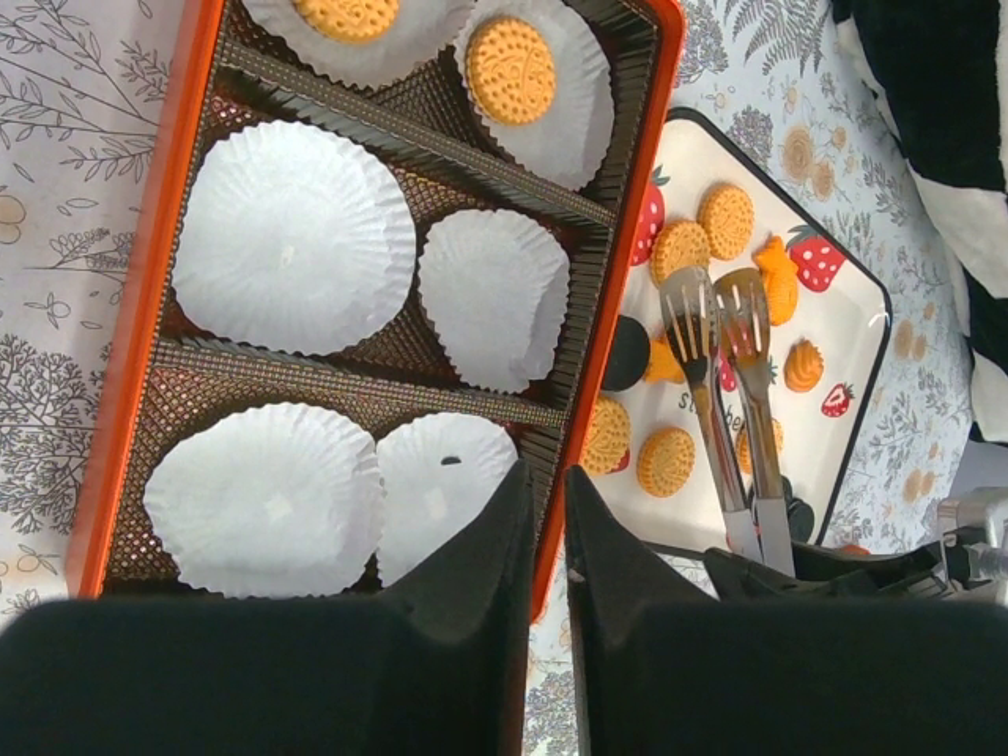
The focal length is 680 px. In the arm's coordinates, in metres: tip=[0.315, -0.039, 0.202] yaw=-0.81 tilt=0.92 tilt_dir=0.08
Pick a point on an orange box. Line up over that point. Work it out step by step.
Orange box: pixel (147, 326)
Where the gripper would land: (305, 372)
Offset right in the picture ≈ -0.054 m
Offset up in the picture ≈ 0.024 m
Picture right, in the arm's axes = (cos(yaw), sin(yaw)) = (cos(-0.81), sin(-0.81)) = (0.689, -0.724)
Picture up, in the arm's axes = (-sin(yaw), cos(yaw)) = (0.724, 0.689)
Move = offset right × picture right + offset up × picture up = -0.054 × (0.689, -0.724) + 0.024 × (0.724, 0.689) = (-0.020, 0.056) m
New position = tip + move = (0.315, -0.039) + (-0.020, 0.056) = (0.295, 0.017) m
Distance to move = √((-0.020)² + 0.056²) = 0.059 m
Already lined up (within 0.02 m)? 0.059 ≥ 0.02, so no
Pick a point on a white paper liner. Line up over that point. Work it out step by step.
White paper liner: pixel (263, 492)
Where the gripper would land: (305, 372)
Offset right in the picture ≈ -0.011 m
Offset up in the picture ≈ -0.058 m
Picture right, in the arm's axes = (cos(yaw), sin(yaw)) = (cos(-0.81), sin(-0.81)) = (0.689, -0.724)
Picture up, in the arm's axes = (-sin(yaw), cos(yaw)) = (0.724, 0.689)
Move = offset right × picture right + offset up × picture up = -0.011 × (0.689, -0.724) + (-0.058) × (0.724, 0.689) = (-0.050, -0.032) m
New position = tip + move = (0.315, -0.039) + (-0.050, -0.032) = (0.265, -0.071) m
Distance to move = √((-0.050)² + (-0.032)²) = 0.059 m
Already lined up (within 0.02 m)? 0.059 ≥ 0.02, so no
